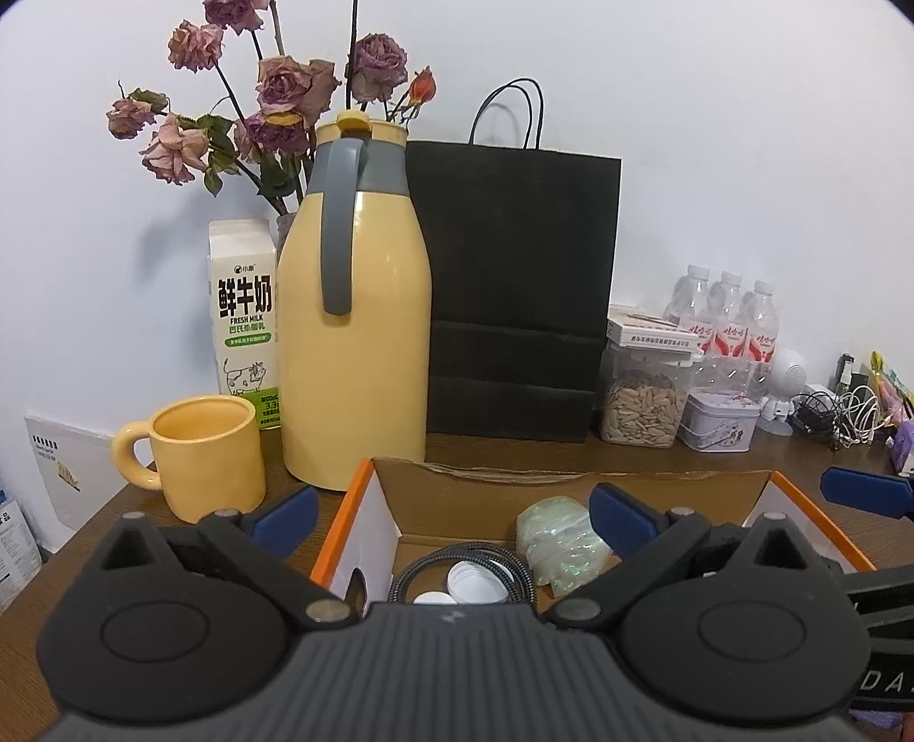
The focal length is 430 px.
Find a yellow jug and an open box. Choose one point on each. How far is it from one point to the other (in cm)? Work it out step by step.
Yellow jug: at (355, 342), depth ~ 31.6 cm
Open box: at (788, 487), depth ~ 25.3 cm
Gap in the image plane ~ 35.8 cm
Depth gap = 31.6 - 25.3 = 6.3 cm
Straight-line distance = sqrt(gap in the image plane**2 + depth gap**2) = sqrt(35.8**2 + 6.3**2) = 36.4 cm
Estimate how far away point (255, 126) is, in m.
0.310
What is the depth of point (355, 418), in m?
0.337
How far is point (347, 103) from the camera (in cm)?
33.9
